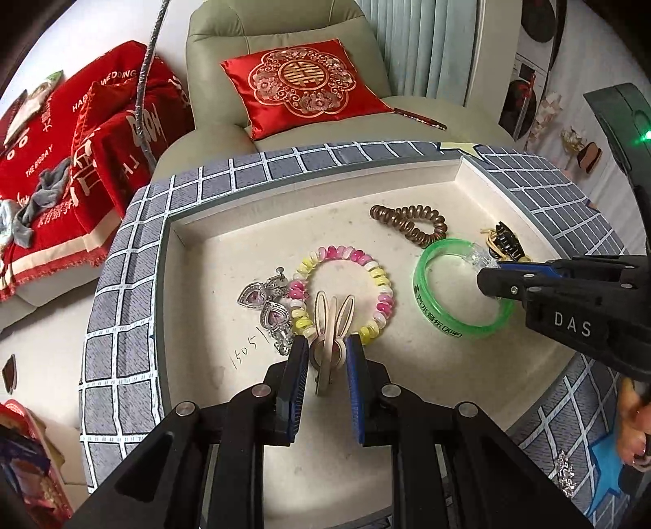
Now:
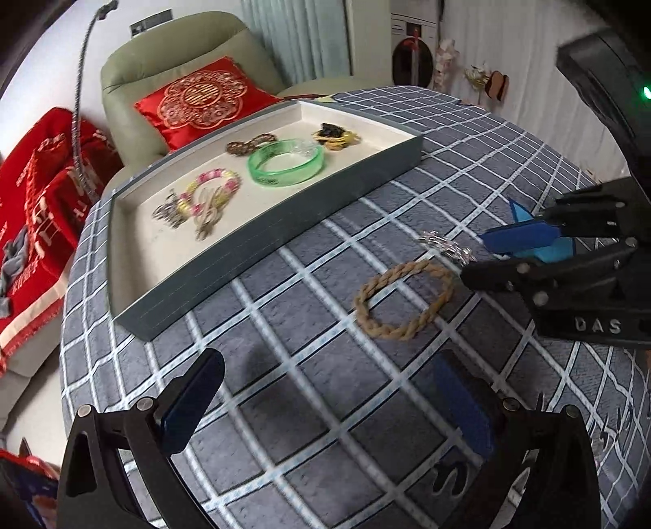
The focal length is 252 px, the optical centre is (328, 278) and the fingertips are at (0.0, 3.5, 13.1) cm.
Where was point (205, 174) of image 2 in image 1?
[335, 248]
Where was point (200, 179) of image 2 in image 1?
[324, 254]
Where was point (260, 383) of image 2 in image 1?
out of view
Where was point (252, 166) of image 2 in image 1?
[424, 286]
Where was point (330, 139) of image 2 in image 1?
[507, 259]
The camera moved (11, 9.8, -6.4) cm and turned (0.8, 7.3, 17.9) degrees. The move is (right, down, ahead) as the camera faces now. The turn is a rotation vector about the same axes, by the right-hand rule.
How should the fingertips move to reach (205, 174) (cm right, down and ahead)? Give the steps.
Match in image 1: (335, 248)
Lens distortion: too large to triangulate
Depth ≈ 23.2 cm
Right of the camera ≈ -13.3 cm
Down from the camera ≈ -11.2 cm
From the fingertips = (right, down, depth) - fingertips = (-13.3, -11.2, 23.2) - (0.0, 3.5, 13.1) = (-13.3, -14.7, 10.1) cm
Between the fingers? no
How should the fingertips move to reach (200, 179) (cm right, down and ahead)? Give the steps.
Match in image 1: (324, 254)
Lens distortion: too large to triangulate
Depth ≈ 23.1 cm
Right of the camera ≈ -13.8 cm
Down from the camera ≈ -10.6 cm
From the fingertips = (right, down, depth) - fingertips = (-13.8, -10.6, 23.1) - (0.0, 3.5, 13.1) = (-13.8, -14.1, 10.0) cm
Between the fingers? no
